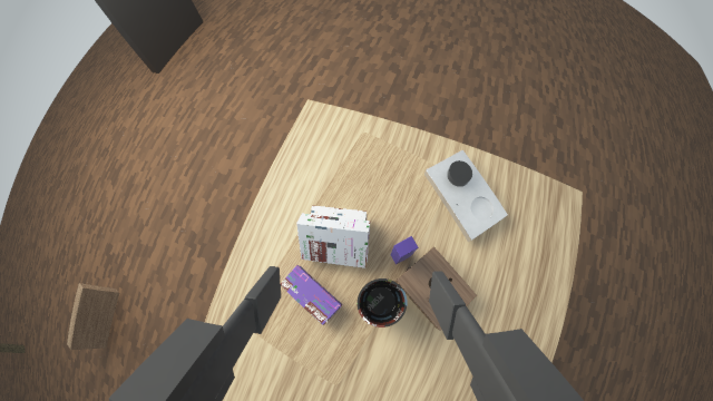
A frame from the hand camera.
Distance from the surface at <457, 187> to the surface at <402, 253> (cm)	20.2 cm
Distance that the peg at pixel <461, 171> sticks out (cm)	1.8 cm
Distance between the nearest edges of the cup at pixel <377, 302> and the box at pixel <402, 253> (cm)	3.5 cm
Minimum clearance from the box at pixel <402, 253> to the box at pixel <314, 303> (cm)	12.2 cm
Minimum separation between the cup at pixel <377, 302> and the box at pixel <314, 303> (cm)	3.6 cm
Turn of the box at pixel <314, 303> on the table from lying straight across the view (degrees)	41 degrees
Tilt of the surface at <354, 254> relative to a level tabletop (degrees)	51 degrees
